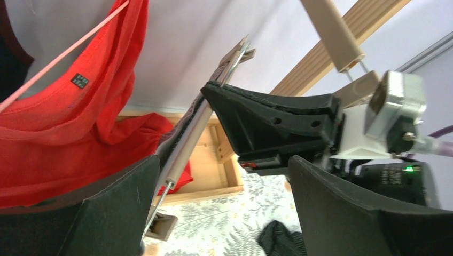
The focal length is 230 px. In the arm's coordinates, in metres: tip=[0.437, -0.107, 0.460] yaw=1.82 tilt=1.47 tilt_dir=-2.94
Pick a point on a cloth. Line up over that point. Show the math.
Cloth: pixel (40, 137)
Going straight down, the gripper lands at: (127, 243)
Gap right in the picture ≈ -0.144 m
Gap up in the picture ≈ 0.063 m
Picture right, in the arm's axes = (cos(yaw), sin(yaw)) = (cos(1.82), sin(1.82)) = (-0.247, 0.969)
Picture up, in the arm's axes = (-sin(yaw), cos(yaw)) = (-0.969, -0.247)
Move = gap right × picture right + gap up × picture up = -0.144 × (-0.247, 0.969) + 0.063 × (-0.969, -0.247) = (-0.025, -0.155) m
Target = tip + move = (0.437, -0.107) + (-0.025, -0.155) = (0.412, -0.262) m
Distance to move = √((-0.025)² + (-0.155)²) = 0.157 m
Already lined up (within 0.02 m)? 0.157 ≥ 0.02, so no
